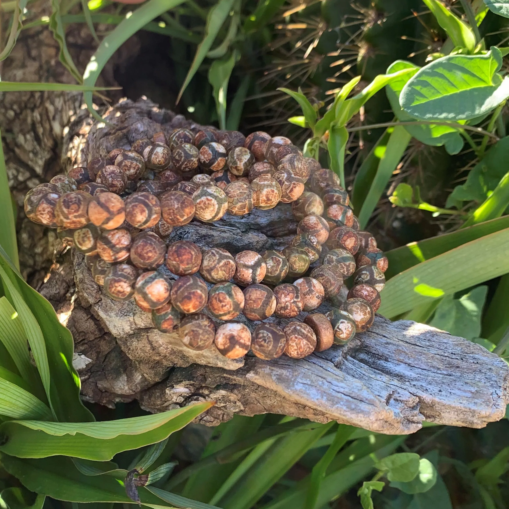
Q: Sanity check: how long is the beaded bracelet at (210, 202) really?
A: 8.4 centimetres
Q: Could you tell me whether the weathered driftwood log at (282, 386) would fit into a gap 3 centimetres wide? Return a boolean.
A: false
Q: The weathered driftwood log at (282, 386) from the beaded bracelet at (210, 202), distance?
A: 4.6 centimetres
